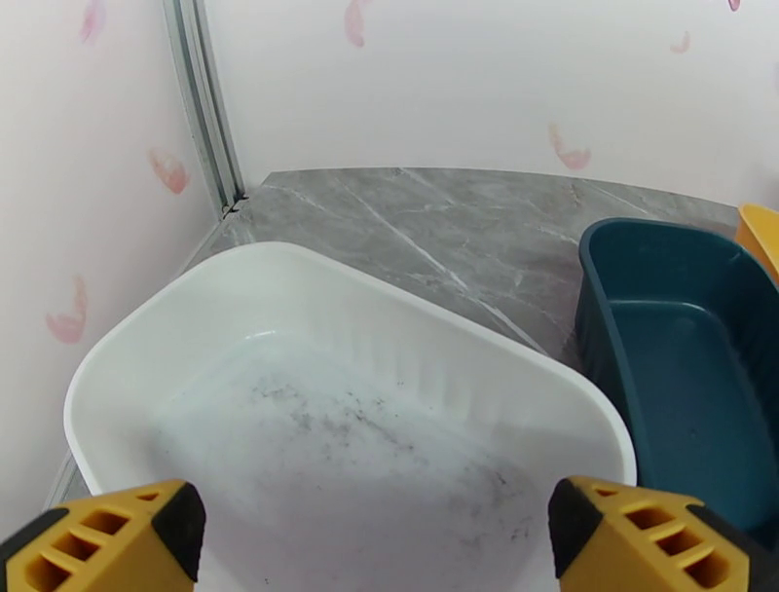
Q: Judging by the photo, are the gripper fingertips left of the dark teal tray near (677,315) or right of it?
A: left
Q: In camera terms, the target is the white tray near (371,442): what left/right, up/down and forward/back move should the dark teal tray near (677,315) make to get there?
A: left by 8.7 inches, then down by 2.4 inches, then back by 1.4 inches
